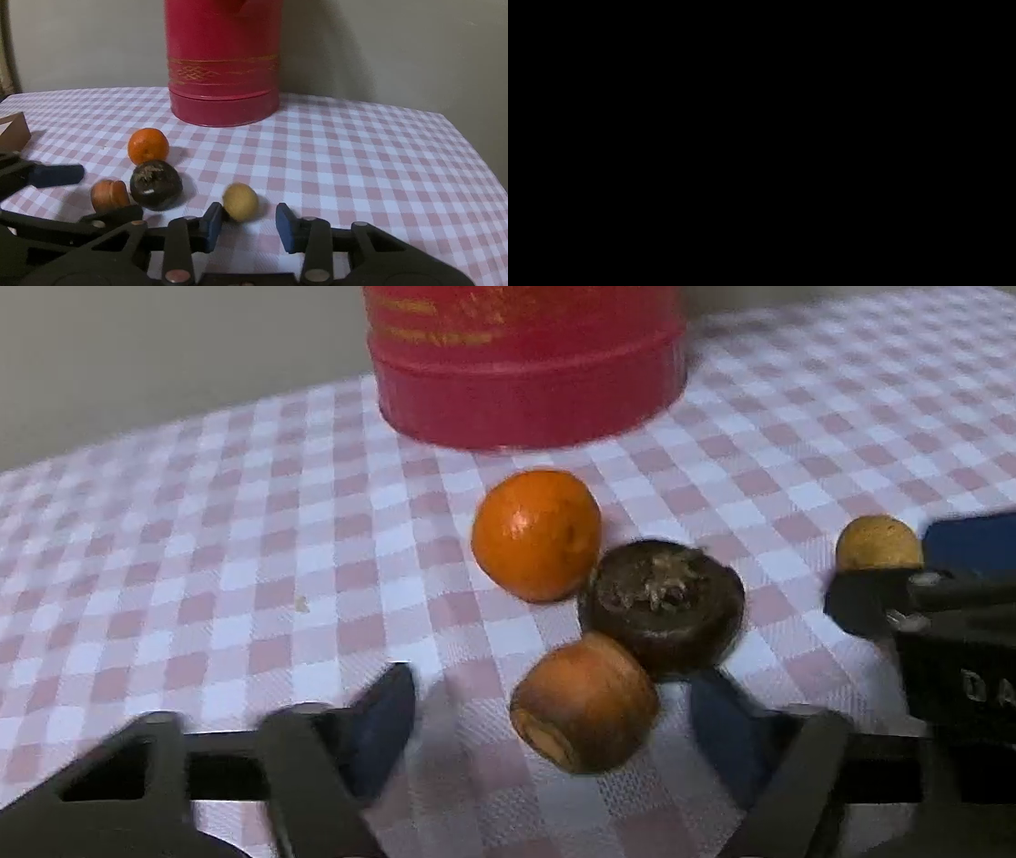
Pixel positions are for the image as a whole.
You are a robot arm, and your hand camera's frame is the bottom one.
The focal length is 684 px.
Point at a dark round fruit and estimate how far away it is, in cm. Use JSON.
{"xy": [664, 609], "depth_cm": 16.5}
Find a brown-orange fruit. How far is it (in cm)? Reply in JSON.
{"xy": [586, 702], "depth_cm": 14.3}
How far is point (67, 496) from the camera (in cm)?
28.7
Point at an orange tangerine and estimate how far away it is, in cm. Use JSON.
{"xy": [538, 534], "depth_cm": 18.8}
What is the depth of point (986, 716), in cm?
8.8
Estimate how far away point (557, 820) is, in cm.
14.5
